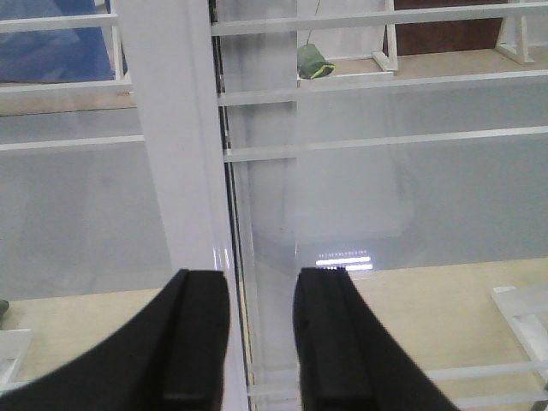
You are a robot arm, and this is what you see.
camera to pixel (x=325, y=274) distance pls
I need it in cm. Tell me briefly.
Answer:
The depth of pixel (x=325, y=274) is 10.5 cm.
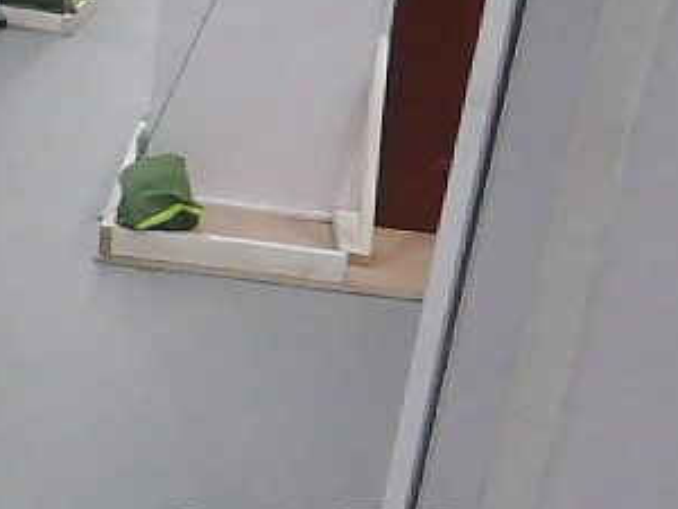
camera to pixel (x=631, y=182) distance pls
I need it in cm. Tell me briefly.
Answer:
The depth of pixel (x=631, y=182) is 52.0 cm.
